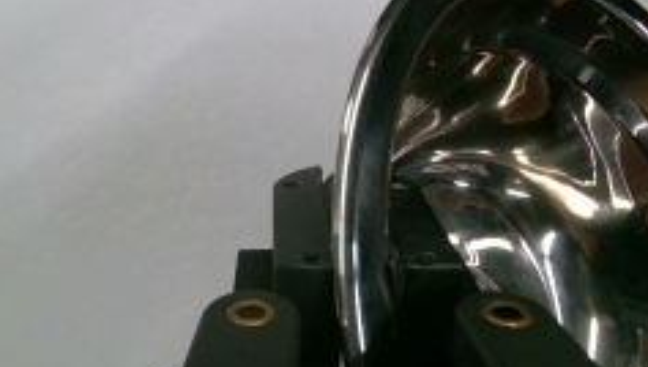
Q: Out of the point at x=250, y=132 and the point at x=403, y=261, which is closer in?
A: point at x=403, y=261
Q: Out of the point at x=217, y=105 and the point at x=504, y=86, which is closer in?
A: point at x=504, y=86
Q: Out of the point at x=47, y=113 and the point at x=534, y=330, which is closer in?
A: point at x=534, y=330
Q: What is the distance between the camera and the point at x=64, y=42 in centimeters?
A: 19.1
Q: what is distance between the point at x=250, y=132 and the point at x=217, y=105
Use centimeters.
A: 1.5
